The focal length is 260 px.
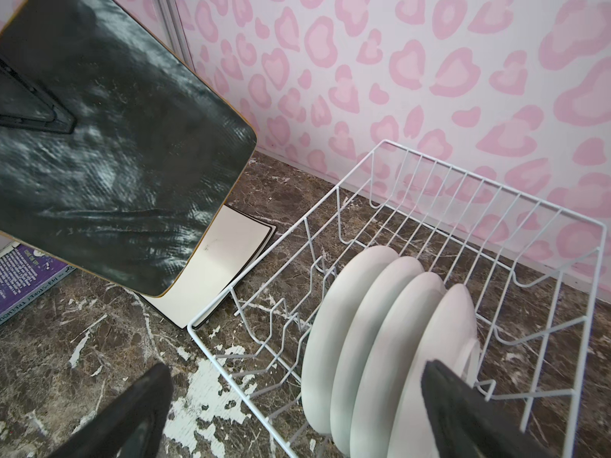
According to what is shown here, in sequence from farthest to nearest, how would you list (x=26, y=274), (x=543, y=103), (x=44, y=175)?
(x=26, y=274) → (x=543, y=103) → (x=44, y=175)

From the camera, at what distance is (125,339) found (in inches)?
14.93

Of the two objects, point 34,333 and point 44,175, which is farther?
point 34,333

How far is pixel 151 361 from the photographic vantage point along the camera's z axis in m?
0.36

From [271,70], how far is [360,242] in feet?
1.30

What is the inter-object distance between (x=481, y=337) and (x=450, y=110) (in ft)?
1.08

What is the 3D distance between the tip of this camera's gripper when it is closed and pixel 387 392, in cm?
14.1

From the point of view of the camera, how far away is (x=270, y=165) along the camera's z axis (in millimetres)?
641

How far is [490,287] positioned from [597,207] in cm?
17.5

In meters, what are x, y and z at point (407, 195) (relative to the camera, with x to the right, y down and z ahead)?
(0.213, -0.064, 0.548)

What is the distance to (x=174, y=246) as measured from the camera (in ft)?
0.85

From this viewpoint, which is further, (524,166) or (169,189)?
(524,166)

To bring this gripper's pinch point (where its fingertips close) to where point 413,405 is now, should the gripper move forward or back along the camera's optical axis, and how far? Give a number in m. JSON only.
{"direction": "forward", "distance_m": 0.096}

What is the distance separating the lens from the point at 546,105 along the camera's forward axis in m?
0.35

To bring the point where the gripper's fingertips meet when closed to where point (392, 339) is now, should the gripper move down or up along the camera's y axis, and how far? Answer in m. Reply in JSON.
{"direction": "down", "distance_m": 0.032}

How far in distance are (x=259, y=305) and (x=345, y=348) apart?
233 millimetres

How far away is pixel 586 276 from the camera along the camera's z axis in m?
0.45

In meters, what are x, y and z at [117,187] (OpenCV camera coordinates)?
(-0.178, -0.037, 0.234)

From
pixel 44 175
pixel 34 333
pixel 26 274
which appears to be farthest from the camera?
pixel 26 274

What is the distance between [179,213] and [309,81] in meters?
0.40

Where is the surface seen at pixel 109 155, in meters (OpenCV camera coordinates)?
(-0.182, -0.064, 0.229)

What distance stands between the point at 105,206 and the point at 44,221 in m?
0.05

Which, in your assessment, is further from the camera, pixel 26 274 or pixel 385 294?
pixel 26 274

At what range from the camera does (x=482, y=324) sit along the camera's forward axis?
15.58 inches

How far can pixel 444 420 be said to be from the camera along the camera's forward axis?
0.08 metres

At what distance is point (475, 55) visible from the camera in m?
0.36

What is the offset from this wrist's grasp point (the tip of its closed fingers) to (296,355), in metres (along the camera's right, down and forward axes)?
(-0.008, 0.120, 0.272)
